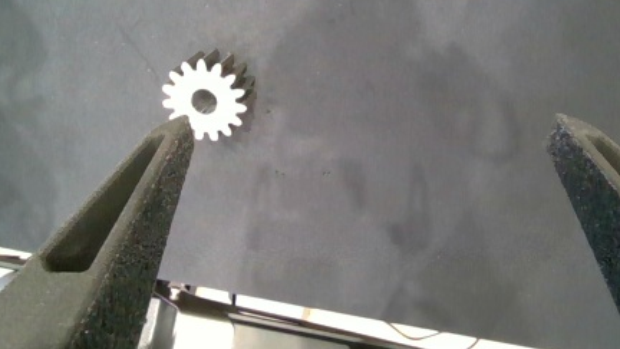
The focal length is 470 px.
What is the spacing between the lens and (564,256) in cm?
33.8

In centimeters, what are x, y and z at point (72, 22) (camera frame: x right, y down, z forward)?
(-15.0, -9.7, 29.5)

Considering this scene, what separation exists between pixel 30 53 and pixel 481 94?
0.294m

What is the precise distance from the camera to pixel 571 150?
0.367 ft

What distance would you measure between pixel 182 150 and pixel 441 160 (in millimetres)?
227

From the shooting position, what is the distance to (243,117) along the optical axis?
0.313 m

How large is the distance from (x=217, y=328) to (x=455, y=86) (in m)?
0.316

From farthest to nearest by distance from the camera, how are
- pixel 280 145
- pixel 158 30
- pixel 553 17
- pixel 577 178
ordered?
pixel 280 145
pixel 158 30
pixel 553 17
pixel 577 178

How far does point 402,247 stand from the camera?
1.142 feet

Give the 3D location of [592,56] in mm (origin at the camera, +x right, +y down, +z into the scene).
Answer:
(172, -72, 273)

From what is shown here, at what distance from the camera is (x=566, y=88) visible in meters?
0.283

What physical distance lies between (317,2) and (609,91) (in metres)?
0.190

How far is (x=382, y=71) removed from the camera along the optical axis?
0.951 feet

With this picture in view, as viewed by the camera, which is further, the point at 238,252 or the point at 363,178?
the point at 238,252

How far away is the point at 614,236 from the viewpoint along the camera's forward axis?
0.094 metres

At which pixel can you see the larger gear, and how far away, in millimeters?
[204,101], 289 millimeters

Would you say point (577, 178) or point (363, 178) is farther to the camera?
point (363, 178)

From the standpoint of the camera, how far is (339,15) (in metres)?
0.277
